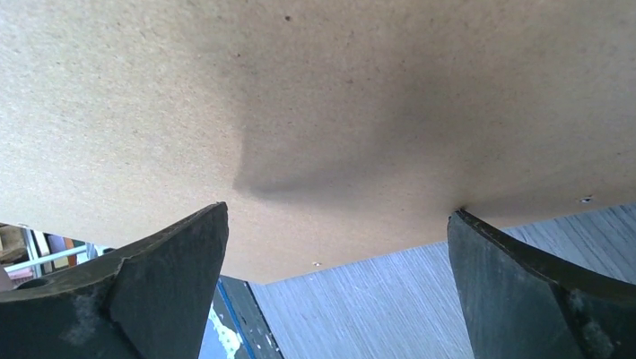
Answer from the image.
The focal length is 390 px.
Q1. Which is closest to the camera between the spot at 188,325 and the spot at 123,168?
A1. The spot at 188,325.

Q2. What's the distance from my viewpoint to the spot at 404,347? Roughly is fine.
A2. 239 millimeters.

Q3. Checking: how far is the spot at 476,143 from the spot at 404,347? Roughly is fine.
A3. 174 millimeters.

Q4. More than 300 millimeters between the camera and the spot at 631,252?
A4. No.

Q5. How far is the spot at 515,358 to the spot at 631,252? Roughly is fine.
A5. 82 millimeters.

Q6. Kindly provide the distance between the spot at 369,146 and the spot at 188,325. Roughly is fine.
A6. 75 millimeters.

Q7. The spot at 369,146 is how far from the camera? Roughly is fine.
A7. 114 millimeters.

